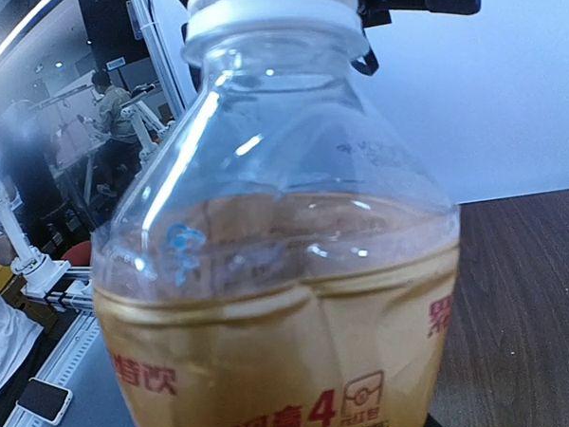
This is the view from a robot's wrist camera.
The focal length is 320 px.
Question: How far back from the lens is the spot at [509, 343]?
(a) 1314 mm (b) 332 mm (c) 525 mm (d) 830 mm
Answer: (b) 332 mm

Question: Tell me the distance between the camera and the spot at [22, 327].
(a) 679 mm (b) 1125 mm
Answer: (a) 679 mm

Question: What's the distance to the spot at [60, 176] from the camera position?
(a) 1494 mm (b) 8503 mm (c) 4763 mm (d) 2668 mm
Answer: (d) 2668 mm

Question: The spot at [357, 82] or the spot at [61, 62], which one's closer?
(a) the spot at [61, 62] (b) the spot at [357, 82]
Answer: (b) the spot at [357, 82]

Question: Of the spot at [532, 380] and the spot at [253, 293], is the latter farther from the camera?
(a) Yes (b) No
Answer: (b) No

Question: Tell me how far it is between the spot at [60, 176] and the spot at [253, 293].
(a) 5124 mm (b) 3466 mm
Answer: (b) 3466 mm

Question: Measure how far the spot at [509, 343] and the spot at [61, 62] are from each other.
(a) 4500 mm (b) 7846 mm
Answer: (a) 4500 mm

